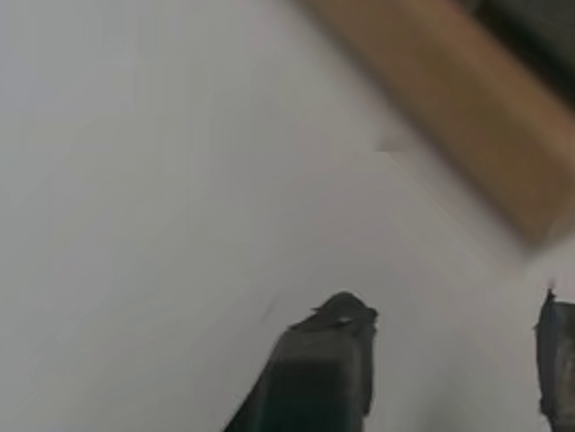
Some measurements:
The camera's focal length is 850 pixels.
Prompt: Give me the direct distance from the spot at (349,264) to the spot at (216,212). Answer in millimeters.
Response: 26 millimeters

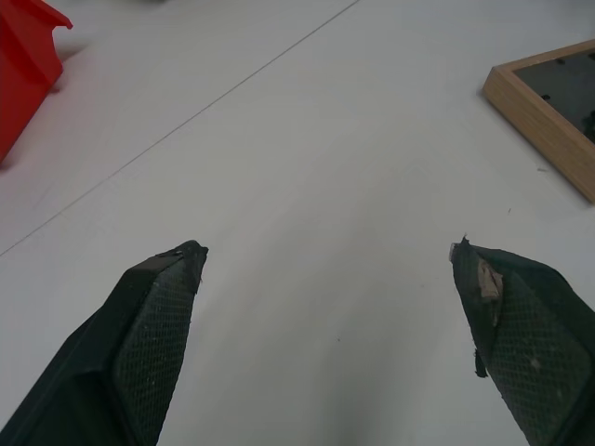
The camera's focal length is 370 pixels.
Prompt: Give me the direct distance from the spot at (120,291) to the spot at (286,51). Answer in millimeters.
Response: 310 millimeters

